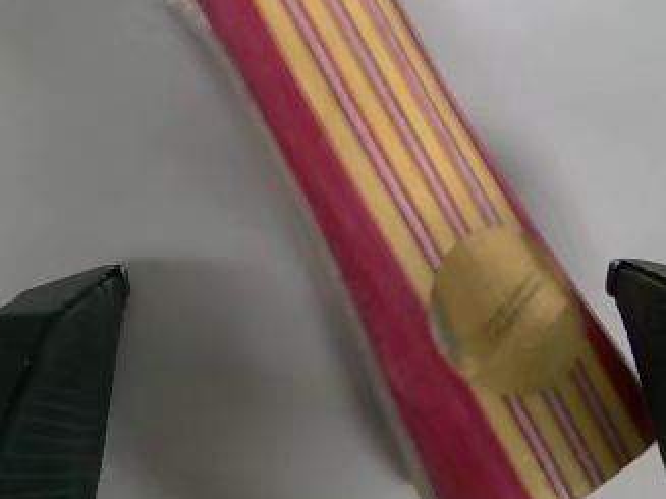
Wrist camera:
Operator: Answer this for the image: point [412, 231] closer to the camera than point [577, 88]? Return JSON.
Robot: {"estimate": true}
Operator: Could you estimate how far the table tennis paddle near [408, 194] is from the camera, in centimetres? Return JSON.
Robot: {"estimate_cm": 9.7}
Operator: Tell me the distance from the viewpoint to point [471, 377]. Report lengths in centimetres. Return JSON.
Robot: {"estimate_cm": 10.0}
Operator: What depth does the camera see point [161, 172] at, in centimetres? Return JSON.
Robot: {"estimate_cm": 11.1}
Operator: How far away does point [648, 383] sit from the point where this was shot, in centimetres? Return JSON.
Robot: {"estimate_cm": 9.6}
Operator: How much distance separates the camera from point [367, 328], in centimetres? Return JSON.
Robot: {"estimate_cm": 10.4}
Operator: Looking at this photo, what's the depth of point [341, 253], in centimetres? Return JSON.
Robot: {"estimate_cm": 10.3}
